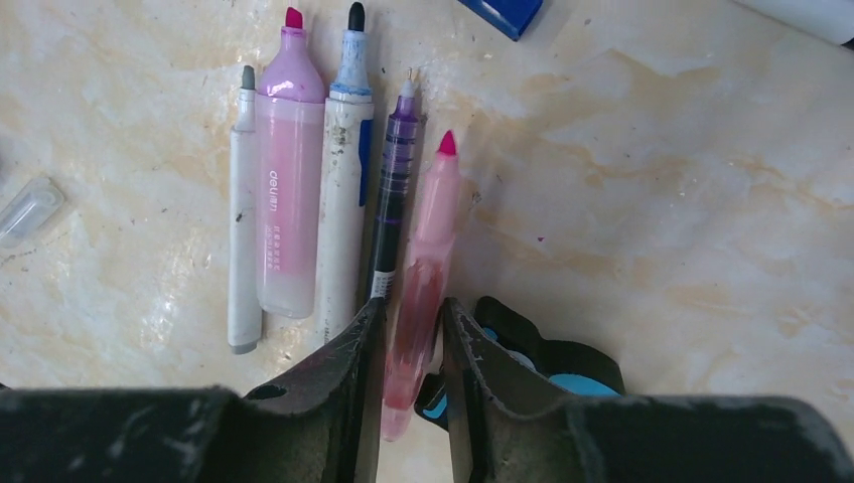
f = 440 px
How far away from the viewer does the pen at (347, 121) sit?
roughly 12.9 cm
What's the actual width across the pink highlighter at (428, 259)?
roughly 1.3 cm
